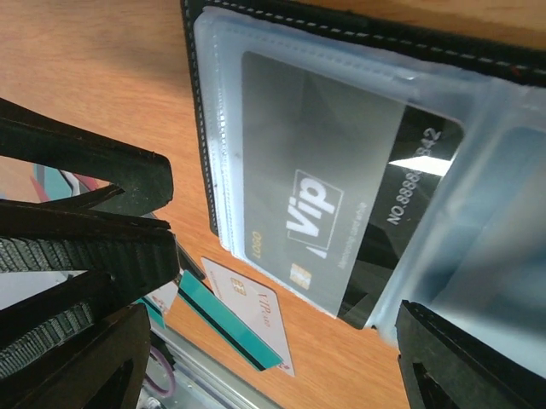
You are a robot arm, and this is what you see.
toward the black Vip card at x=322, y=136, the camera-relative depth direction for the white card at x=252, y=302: closer
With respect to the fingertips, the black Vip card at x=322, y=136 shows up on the right side of the frame.
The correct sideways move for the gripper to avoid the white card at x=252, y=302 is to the right.
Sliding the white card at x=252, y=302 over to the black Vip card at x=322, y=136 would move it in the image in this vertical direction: up.
